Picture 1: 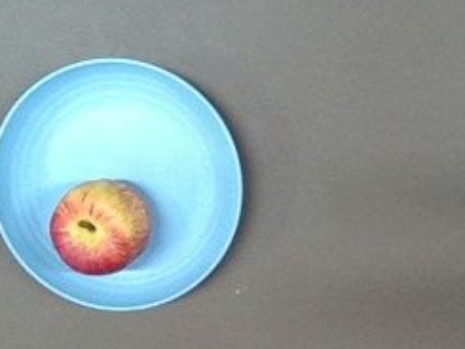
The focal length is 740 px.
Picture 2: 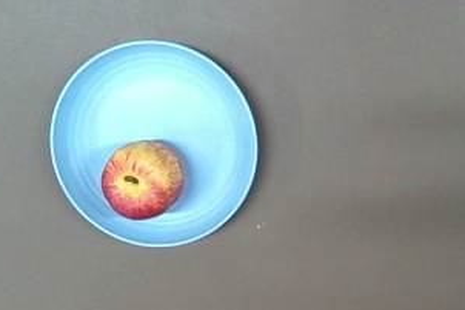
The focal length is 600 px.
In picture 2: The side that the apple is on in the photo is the left.
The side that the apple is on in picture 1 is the left.
